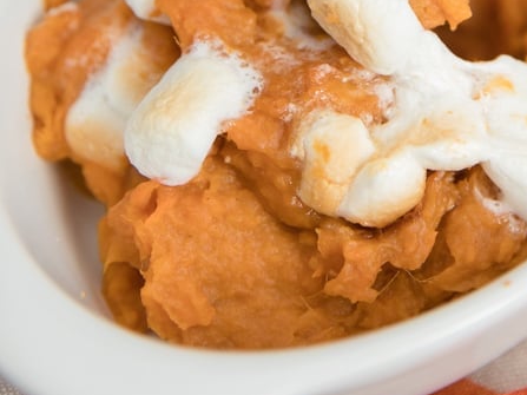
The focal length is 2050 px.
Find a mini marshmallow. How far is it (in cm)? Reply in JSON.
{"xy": [112, 100], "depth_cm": 30.9}
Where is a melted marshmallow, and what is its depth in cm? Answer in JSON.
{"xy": [377, 14], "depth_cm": 29.0}
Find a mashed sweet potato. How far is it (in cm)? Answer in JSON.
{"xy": [479, 12], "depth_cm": 32.8}
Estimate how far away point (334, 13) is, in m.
0.293
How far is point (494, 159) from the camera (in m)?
0.292
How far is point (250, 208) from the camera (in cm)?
29.8
